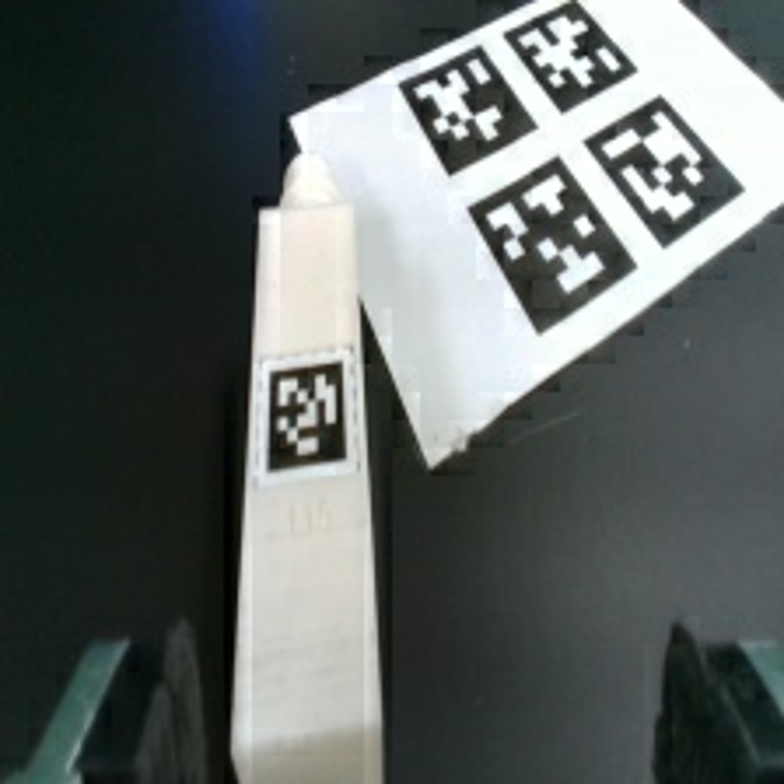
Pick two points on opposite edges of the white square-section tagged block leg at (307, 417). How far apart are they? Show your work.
Physical size: about 2.5 cm
Edges: (257, 420), (355, 415)
Size in pixels = sqrt((355 - 257)^2 + (420 - 415)^2) = 98 px
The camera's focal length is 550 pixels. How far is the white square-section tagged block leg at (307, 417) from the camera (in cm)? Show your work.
Distance = focal length * physical size / size in pixels = 550 * 2.5 / 98 = 14.0 cm
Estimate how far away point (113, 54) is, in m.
0.279
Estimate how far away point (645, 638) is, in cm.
15.3
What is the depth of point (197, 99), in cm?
26.2
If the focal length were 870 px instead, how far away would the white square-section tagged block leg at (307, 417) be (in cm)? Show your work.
Distance = focal length * physical size / size in pixels = 870 * 2.5 / 98 = 22.2 cm
